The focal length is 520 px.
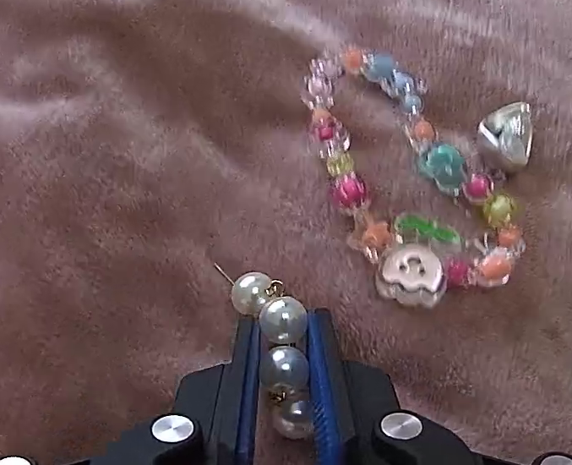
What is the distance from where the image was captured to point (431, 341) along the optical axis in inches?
5.22

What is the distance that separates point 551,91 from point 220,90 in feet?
0.391

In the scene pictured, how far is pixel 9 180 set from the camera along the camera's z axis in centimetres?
13.4

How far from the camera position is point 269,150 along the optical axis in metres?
0.158

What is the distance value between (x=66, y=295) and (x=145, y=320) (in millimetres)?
22

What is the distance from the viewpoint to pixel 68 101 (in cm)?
14.9

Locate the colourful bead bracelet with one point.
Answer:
(405,175)

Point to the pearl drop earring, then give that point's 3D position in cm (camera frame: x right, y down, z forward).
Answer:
(280, 352), at (-0.1, 2.8, 11.9)

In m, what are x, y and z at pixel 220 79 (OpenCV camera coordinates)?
(-0.022, -0.050, 0.165)

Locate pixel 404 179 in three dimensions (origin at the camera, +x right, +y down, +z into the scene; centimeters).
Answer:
(3.5, -1.5, 15.0)

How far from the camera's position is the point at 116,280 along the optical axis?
0.134 metres

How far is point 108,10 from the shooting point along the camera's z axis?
16.2 cm

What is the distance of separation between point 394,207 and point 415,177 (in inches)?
0.48

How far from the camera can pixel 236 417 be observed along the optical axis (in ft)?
0.286

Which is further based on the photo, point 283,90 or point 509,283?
point 283,90

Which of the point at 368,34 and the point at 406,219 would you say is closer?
the point at 406,219

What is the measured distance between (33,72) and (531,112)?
171mm

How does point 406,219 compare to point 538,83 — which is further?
point 538,83

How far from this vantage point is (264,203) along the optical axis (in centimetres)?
15.0
